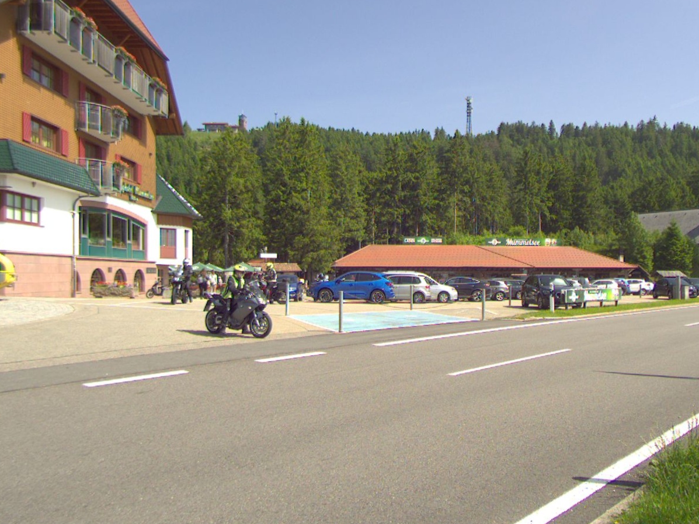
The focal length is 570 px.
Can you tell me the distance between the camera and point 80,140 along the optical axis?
1248 inches

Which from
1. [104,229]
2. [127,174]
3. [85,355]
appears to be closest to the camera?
[85,355]

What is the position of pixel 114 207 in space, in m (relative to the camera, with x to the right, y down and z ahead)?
(-14.55, -3.23, 36.20)

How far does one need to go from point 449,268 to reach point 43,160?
185 feet

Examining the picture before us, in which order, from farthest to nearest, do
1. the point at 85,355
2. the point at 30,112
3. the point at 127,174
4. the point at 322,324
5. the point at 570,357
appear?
1. the point at 127,174
2. the point at 30,112
3. the point at 322,324
4. the point at 85,355
5. the point at 570,357

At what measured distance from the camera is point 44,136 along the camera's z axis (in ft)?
95.5

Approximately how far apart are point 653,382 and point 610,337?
5136 mm

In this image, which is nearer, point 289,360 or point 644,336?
point 289,360

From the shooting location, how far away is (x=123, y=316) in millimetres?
15755

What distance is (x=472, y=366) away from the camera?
8.68 meters

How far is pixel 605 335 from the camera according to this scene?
494 inches

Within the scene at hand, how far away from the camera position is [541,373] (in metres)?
7.98

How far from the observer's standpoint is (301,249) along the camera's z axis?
68960mm

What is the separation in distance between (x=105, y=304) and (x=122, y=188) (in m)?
20.2

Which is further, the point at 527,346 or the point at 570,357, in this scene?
the point at 527,346

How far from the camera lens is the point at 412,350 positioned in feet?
34.6

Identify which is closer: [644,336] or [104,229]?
[644,336]

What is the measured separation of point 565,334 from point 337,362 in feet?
20.7

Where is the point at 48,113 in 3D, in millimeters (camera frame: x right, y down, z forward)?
(-14701, -6979, 28765)

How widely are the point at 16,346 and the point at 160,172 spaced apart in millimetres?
36071

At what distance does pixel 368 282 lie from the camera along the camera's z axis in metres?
29.8

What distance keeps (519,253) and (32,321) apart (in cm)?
6813

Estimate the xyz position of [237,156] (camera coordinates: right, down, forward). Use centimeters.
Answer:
(-1372, -1250, 7188)
